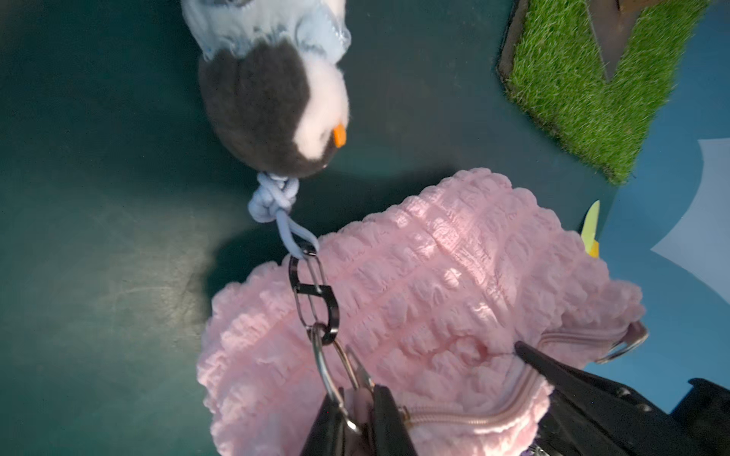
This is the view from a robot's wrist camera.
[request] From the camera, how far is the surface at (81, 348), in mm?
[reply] I'd say 143 mm.
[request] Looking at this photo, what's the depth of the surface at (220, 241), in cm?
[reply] About 16.4 cm from the camera.
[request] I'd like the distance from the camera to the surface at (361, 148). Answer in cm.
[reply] Estimated at 19.4 cm.
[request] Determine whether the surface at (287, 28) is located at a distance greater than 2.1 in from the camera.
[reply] yep
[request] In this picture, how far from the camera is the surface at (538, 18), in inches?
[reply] Around 9.2 in.
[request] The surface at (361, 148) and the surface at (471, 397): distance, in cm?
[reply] It comes to 16.9 cm.
